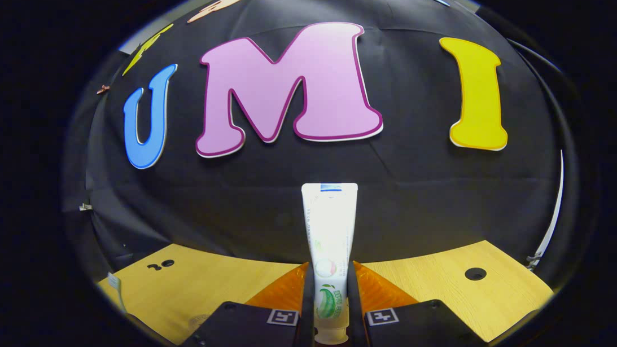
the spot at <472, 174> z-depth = 26.6 centimetres
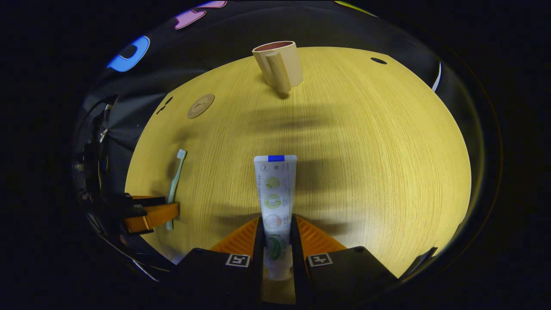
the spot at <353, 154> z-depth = 15.1 centimetres
